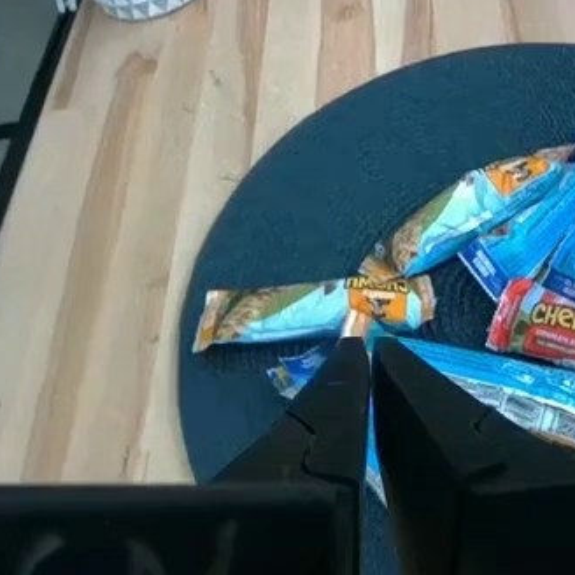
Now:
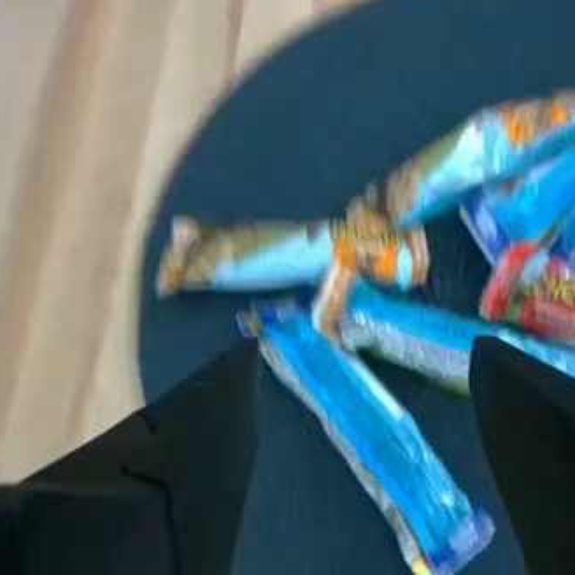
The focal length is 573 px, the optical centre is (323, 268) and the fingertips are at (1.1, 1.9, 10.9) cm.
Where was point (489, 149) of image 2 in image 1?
[480, 200]
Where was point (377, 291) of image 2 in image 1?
[391, 332]
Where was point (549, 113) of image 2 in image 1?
[530, 163]
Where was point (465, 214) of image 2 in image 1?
[464, 259]
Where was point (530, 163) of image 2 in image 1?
[518, 209]
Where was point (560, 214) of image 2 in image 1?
[550, 250]
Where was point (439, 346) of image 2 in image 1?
[450, 374]
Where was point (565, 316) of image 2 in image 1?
[564, 339]
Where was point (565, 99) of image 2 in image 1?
[543, 151]
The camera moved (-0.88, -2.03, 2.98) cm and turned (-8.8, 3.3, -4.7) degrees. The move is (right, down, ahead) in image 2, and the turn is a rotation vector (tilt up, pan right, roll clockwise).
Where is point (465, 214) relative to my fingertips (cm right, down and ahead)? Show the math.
Match in image 1: (464, 259)
Lens distortion: small
Without the rotation = (464, 259) rotated by (8.8, -3.3, 4.7) degrees = (435, 181)
Parallax in y = 181 - 214 = -33 px
Pixels from centre = 181 - 268 = -87 px
Depth = (focal length * move down - pixels from centre * move ahead) / parallax = (573 * (-2.03) - (-87) * 2.98) / (-33) = (-1163.19 - (-259.26)) / (-33) = -903.93 / (-33) = 27.4 cm
Right of the camera = (x - centre x) * depth / focal length = (465 - 323) * 27.4 / 573 = 6.8 cm
Down from the camera = (y - centre y) * depth / focal length = (214 - 268) * 27.4 / 573 = -2.6 cm
From the fingertips = (right, down, depth) - fingertips = (6.8, -2.6, 27.4) - (1.1, 1.9, 10.9) = (5.7, -4.5, 16.5) cm
Would closing now pinch that exact spot? no
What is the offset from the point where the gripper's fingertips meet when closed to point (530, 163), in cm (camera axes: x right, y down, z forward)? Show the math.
Match in image 1: (518, 209)
Lens distortion: small
Without the rotation = (518, 209) rotated by (8.8, -3.3, 4.7) degrees = (494, 135)
Parallax in x = 494 - 530 = -36 px
Pixels from centre = 494 - 323 = 171 px
Depth = (focal length * move right - pixels from centre * move ahead) / parallax = (573 * (-0.88) - 171 * 2.98) / (-36) = (-504.24 - 509.58) / (-36) = -1013.82 / (-36) = 28.2 cm
Right of the camera = (x - centre x) * depth / focal length = (530 - 323) * 28.2 / 573 = 10.2 cm
Down from the camera = (y - centre y) * depth / focal length = (163 - 268) * 28.2 / 573 = -5.2 cm
From the fingertips = (right, down, depth) - fingertips = (10.2, -5.2, 28.2) - (1.1, 1.9, 10.9) = (9.1, -7.1, 17.3) cm
Would closing now pinch that exact spot? no
